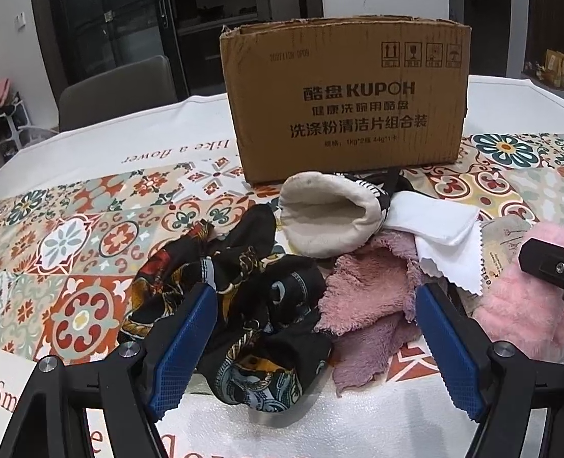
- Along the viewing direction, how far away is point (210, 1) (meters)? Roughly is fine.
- 2.81 meters
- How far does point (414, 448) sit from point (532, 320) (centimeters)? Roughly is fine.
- 9 centimeters
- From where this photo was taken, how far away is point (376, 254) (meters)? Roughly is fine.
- 0.19 meters
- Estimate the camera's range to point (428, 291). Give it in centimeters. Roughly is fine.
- 10 centimeters
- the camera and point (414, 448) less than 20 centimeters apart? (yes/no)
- Yes
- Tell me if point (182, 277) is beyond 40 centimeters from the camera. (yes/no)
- No
